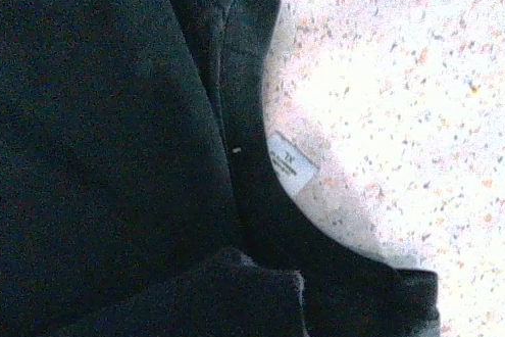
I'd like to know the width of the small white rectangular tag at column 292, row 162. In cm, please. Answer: 1.6 cm.
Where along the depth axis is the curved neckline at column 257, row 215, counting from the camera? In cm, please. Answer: 20.7 cm.
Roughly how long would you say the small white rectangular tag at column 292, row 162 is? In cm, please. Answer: 2.8 cm.
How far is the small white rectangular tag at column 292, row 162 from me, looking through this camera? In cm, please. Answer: 20.4 cm.
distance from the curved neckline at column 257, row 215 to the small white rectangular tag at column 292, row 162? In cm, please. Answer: 3.2 cm.
